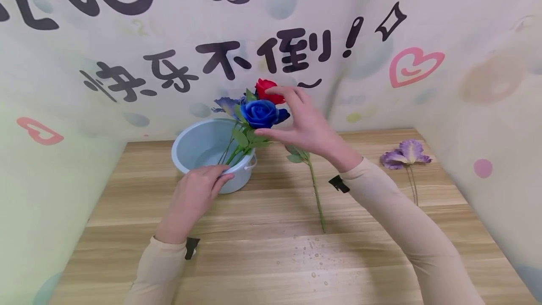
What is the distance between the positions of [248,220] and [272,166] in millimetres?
193

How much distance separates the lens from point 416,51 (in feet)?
1.567

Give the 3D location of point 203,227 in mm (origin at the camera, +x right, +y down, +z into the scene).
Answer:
(-171, 206, 506)

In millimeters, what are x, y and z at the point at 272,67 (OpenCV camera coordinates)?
(1, -217, 467)

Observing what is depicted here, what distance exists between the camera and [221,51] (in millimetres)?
433

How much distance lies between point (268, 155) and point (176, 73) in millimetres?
355

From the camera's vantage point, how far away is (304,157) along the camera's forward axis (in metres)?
0.623

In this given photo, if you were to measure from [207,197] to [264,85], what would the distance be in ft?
0.902

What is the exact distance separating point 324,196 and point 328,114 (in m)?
0.276

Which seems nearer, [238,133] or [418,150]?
[238,133]

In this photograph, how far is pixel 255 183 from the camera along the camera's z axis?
0.584m

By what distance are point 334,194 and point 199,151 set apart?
0.393m

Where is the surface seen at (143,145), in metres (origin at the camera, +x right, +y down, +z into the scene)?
(-0.431, -0.024, 0.677)

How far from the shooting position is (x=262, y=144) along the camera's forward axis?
1.450 feet

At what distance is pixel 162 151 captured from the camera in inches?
25.93

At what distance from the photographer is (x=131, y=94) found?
484 millimetres

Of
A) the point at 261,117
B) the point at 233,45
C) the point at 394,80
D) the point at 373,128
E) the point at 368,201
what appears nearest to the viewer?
the point at 368,201

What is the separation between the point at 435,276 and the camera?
0.294m

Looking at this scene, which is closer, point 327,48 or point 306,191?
point 327,48

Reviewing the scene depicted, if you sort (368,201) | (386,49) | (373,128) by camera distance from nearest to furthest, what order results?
1. (368,201)
2. (386,49)
3. (373,128)

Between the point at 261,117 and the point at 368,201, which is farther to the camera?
the point at 261,117

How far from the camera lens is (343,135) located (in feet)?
2.273

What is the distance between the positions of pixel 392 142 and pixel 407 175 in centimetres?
13.1
